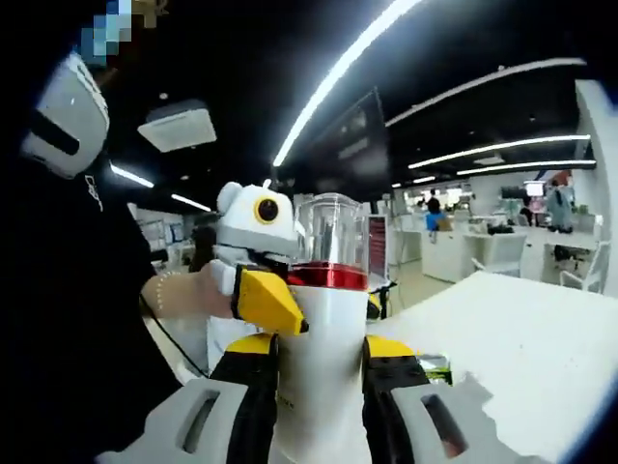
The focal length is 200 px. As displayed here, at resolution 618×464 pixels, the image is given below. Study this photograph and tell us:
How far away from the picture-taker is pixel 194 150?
298.3cm

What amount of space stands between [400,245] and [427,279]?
107.0cm

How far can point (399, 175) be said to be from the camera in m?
5.317

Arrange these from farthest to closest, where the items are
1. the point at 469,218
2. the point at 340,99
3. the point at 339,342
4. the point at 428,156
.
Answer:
the point at 428,156 > the point at 469,218 > the point at 340,99 > the point at 339,342

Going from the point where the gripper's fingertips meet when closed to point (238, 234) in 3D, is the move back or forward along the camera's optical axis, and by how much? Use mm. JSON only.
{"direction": "forward", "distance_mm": 49}

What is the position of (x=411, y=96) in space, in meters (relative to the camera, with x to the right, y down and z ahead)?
(1.331, -2.113, 2.201)

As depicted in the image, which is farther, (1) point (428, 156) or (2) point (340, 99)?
(1) point (428, 156)

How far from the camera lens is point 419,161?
191.22 inches

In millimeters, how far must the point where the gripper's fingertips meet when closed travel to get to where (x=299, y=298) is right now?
48

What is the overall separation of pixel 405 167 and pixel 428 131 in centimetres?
190.9

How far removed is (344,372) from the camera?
85 millimetres

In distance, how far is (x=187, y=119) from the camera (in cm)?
173.7

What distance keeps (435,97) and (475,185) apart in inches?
146.79

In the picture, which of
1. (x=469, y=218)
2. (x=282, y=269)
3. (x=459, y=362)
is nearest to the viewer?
(x=282, y=269)

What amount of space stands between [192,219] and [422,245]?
18.428 ft

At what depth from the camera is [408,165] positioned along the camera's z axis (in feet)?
16.659

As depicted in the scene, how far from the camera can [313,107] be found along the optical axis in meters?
2.127

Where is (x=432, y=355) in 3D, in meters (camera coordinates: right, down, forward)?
(0.303, 0.311, 0.431)

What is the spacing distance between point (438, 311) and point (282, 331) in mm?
766

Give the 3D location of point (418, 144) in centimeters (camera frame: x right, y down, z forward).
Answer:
(228.6, -225.0, 398.4)

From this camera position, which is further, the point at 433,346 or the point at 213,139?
the point at 213,139

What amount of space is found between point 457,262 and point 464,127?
2.805 m

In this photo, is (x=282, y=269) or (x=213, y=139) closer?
(x=282, y=269)

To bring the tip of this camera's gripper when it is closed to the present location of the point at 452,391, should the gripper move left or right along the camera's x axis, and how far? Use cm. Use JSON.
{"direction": "right", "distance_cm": 3.4}

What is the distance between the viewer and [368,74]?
6.046ft

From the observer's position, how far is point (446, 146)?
151.23 inches

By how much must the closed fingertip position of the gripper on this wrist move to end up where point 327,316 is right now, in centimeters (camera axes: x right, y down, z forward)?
(-0.8, -2.1, -3.9)
